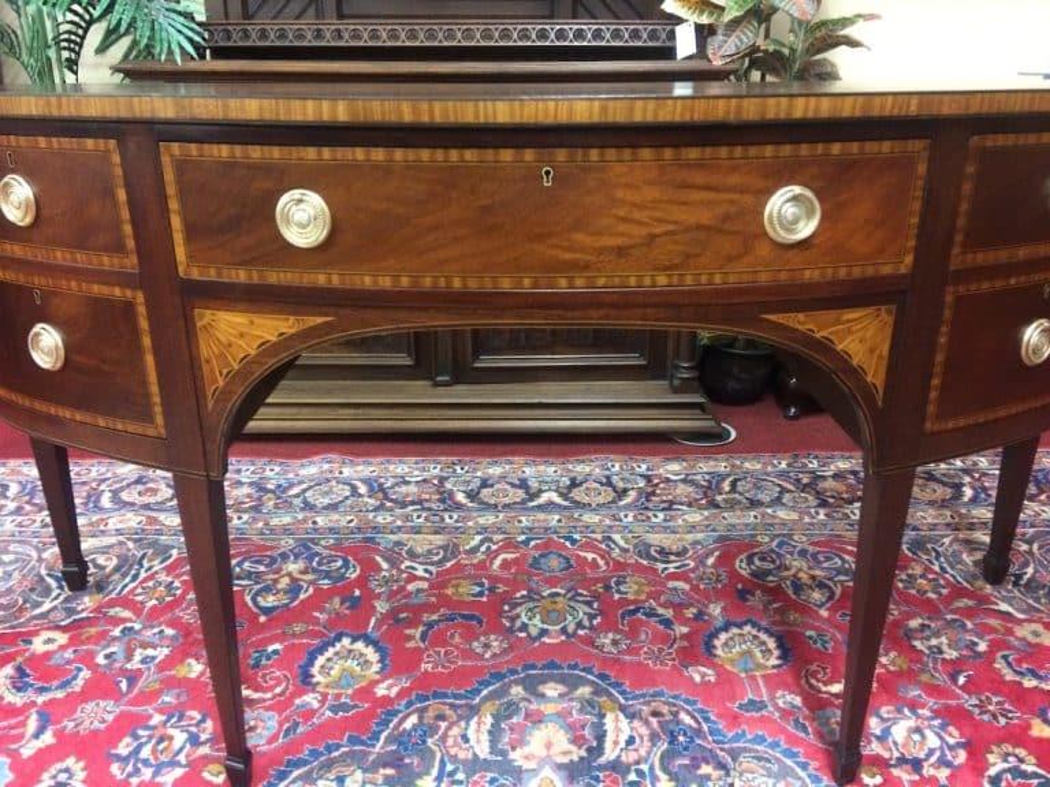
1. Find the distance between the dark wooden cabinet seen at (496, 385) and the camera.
8.1 feet
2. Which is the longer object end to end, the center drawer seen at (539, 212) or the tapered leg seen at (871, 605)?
the center drawer
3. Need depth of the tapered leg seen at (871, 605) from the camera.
4.7 feet
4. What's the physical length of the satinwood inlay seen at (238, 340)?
0.5 feet
